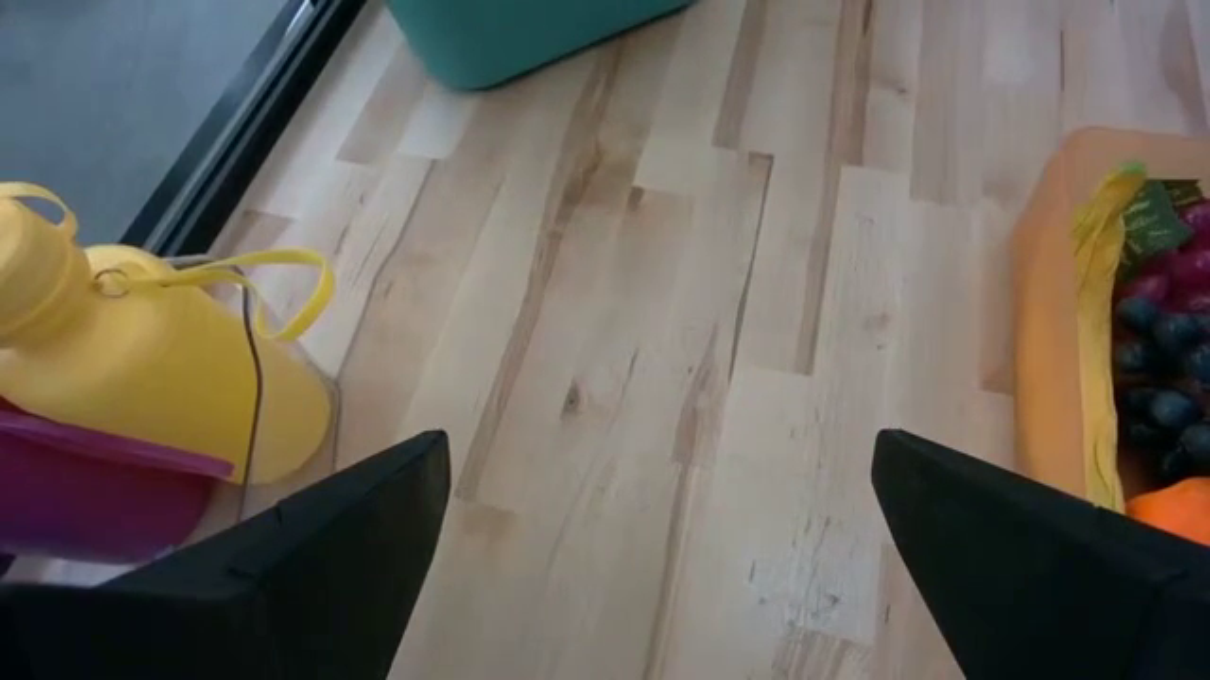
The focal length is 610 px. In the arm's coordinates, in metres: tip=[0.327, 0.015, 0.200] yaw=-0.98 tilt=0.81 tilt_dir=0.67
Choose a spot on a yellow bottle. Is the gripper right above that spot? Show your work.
Yellow bottle: pixel (127, 365)
Spot straight below the gripper: (668, 576)
Offset right in the image ≈ -0.195 m
Offset up in the image ≈ 0.061 m
Image right, in the arm's axes = (cos(yaw), sin(yaw)) = (cos(-0.98), sin(-0.98)) = (0.557, -0.830)
Image up, in the arm's axes = (-sin(yaw), cos(yaw)) = (0.830, 0.557)
Move = offset right * image right + offset up * image up = -0.195 * (0.557, -0.830) + 0.061 * (0.830, 0.557) = (-0.058, 0.196) m
Goal = tip + move = (0.327, 0.015) + (-0.058, 0.196) = (0.269, 0.211) m
Length of the move = sqrt((-0.058)^2 + 0.196^2) = 0.204 m
Lined up (within 0.02 m)? 0.204 >= 0.02, so no
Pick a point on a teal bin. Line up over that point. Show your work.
Teal bin: pixel (481, 40)
Spot straight below the gripper: (668, 576)
Offset right in the image ≈ -0.111 m
Offset up in the image ≈ 0.336 m
Image right, in the arm's axes = (cos(yaw), sin(yaw)) = (cos(-0.98), sin(-0.98)) = (0.557, -0.830)
Image up, in the arm's axes = (-sin(yaw), cos(yaw)) = (0.830, 0.557)
Move = offset right * image right + offset up * image up = -0.111 * (0.557, -0.830) + 0.336 * (0.830, 0.557) = (0.217, 0.279) m
Goal = tip + move = (0.327, 0.015) + (0.217, 0.279) = (0.544, 0.294) m
Length of the move = sqrt(0.217^2 + 0.279^2) = 0.353 m
Lined up before the move (within 0.02 m)? 0.353 >= 0.02, so no
